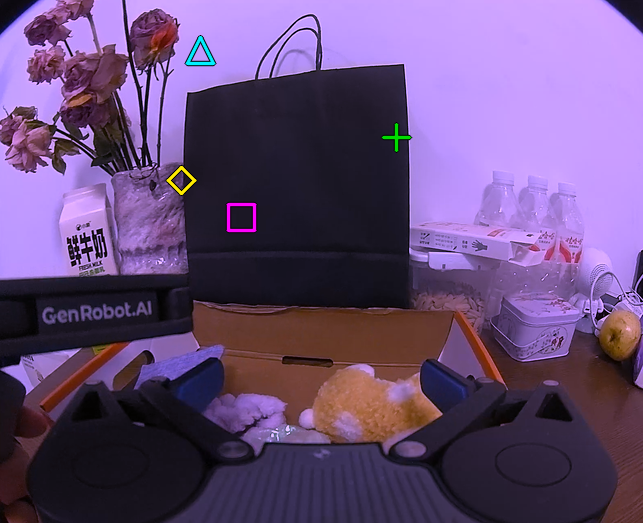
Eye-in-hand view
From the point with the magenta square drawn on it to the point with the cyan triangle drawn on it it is 0.32 m.
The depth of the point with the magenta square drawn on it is 0.32 m.
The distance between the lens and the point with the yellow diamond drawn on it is 0.34 m.
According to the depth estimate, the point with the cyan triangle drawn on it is 0.37 m from the camera.
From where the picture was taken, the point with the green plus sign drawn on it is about 0.27 m away.
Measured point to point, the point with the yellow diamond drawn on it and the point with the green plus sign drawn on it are 0.25 m apart.
